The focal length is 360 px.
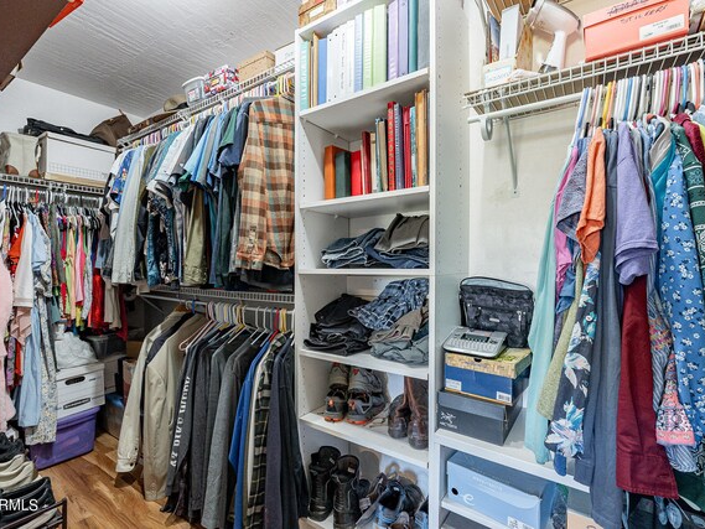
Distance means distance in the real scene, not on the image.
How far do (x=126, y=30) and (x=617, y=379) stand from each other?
272 cm

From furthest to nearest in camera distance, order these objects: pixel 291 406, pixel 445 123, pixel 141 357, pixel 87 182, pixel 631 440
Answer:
pixel 87 182 → pixel 141 357 → pixel 291 406 → pixel 445 123 → pixel 631 440

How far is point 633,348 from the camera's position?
0.76 m

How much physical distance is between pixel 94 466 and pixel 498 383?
101 inches

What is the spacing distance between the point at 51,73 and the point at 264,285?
2363mm

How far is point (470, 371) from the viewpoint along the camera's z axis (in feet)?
3.64

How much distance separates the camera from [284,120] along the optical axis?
152 centimetres

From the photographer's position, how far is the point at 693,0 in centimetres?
86

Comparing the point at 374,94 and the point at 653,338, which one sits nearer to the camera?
the point at 653,338

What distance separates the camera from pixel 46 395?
85.7 inches

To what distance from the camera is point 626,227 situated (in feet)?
2.51

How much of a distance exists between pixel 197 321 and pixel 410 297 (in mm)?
1335

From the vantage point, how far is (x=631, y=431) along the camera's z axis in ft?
2.43

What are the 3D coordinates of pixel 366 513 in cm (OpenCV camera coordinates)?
(5, 94, 135)

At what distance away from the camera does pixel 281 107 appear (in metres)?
1.52

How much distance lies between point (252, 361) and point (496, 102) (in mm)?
1380

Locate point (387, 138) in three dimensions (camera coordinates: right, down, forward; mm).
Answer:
(126, -462, 1310)

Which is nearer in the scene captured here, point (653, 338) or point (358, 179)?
point (653, 338)

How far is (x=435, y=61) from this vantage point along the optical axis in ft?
3.73

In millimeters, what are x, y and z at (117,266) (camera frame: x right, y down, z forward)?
(-1319, 14, 1973)

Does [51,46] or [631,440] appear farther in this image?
[51,46]

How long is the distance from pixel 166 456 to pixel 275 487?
2.97ft

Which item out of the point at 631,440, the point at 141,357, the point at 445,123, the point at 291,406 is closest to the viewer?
the point at 631,440
